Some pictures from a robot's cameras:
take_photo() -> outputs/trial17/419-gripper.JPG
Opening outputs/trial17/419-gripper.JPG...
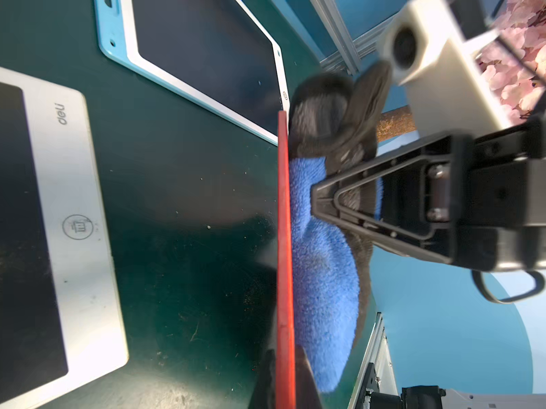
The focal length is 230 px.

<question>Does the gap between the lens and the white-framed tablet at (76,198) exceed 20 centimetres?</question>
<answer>no</answer>
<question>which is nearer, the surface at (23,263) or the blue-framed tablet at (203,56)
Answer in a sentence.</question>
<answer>For the surface at (23,263) versus the blue-framed tablet at (203,56), closer to the camera is the surface at (23,263).</answer>
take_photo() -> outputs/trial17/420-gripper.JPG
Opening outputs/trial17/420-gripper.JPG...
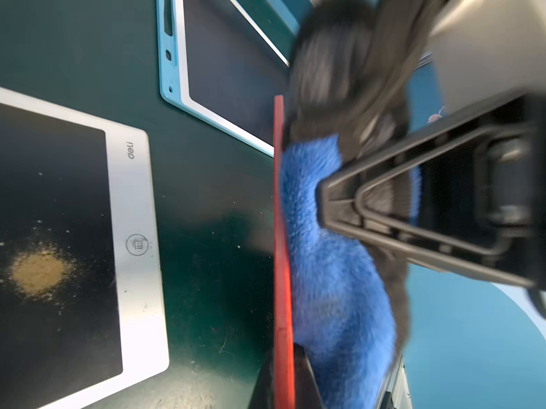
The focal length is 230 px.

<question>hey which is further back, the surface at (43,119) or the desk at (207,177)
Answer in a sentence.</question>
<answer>Out of the surface at (43,119) and the desk at (207,177), the one further from the camera is the desk at (207,177).</answer>
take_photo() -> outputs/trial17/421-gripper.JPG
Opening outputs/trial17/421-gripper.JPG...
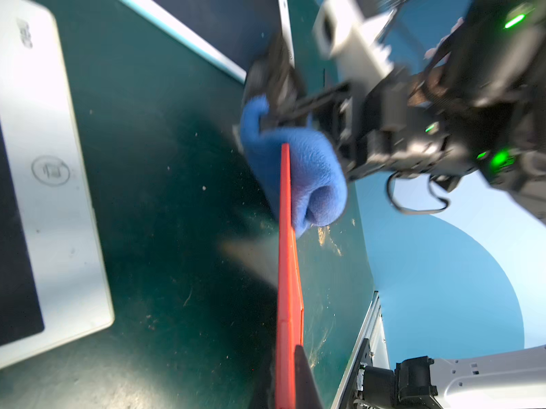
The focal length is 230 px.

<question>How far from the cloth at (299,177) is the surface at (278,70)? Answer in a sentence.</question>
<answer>A straight line from the surface at (278,70) to the cloth at (299,177) would be 10 centimetres long.</answer>
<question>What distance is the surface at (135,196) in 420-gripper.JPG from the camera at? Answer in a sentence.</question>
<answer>Seen from the camera, the surface at (135,196) in 420-gripper.JPG lies at a depth of 16 centimetres.</answer>
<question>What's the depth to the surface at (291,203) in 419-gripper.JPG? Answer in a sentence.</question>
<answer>The scene depth at the surface at (291,203) in 419-gripper.JPG is 12 centimetres.</answer>
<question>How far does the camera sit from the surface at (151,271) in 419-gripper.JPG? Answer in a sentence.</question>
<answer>The z-distance from the camera to the surface at (151,271) in 419-gripper.JPG is 16 centimetres.</answer>
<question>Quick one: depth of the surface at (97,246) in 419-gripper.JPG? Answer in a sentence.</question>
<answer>In camera coordinates, the surface at (97,246) in 419-gripper.JPG has a depth of 14 centimetres.</answer>
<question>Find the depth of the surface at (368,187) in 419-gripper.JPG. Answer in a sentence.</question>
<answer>The distance from the camera to the surface at (368,187) in 419-gripper.JPG is 13 centimetres.</answer>
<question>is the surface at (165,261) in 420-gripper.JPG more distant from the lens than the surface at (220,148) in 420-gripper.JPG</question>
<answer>no</answer>
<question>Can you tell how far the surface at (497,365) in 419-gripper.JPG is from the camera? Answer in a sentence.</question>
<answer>The camera is separated from the surface at (497,365) in 419-gripper.JPG by 52 centimetres.</answer>
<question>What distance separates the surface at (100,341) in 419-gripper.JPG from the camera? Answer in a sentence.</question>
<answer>Along the camera's viewing axis, the surface at (100,341) in 419-gripper.JPG is 13 centimetres out.</answer>
